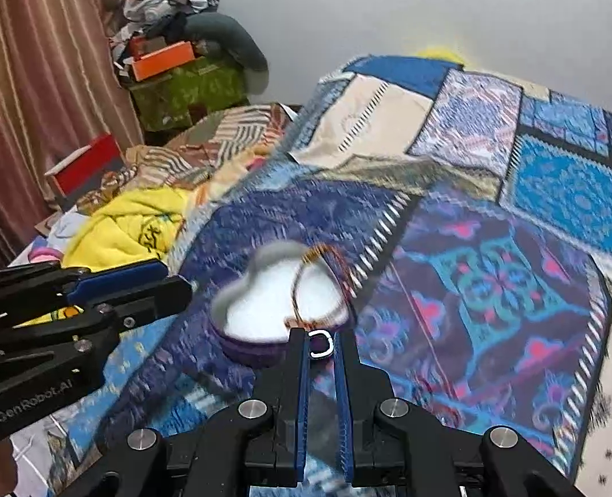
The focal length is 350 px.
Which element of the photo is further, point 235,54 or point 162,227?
point 235,54

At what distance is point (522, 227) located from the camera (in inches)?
11.35

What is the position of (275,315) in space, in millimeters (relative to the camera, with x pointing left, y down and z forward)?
(21, 47, 245)

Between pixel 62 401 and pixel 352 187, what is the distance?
31.5 centimetres

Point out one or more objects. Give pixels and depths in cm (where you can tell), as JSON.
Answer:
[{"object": "purple heart-shaped box", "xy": [263, 349], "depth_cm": 22.1}, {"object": "small silver ring", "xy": [320, 344]}]

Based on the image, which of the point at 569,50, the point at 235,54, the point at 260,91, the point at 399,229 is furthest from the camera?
the point at 260,91

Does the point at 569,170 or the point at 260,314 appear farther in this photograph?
the point at 569,170

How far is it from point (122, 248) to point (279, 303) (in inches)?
13.79

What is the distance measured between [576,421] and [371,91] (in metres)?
0.62

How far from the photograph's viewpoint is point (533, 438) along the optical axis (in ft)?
0.56

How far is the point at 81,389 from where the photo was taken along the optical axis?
0.315ft

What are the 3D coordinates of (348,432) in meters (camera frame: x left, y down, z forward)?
(-0.010, 0.044, 0.076)

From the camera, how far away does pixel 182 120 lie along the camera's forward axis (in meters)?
1.49

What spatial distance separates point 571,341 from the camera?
7.78 inches

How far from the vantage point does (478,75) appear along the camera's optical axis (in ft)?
2.06

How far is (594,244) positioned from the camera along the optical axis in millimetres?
328

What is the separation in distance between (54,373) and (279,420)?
79 millimetres

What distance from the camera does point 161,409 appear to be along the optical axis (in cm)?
21.9
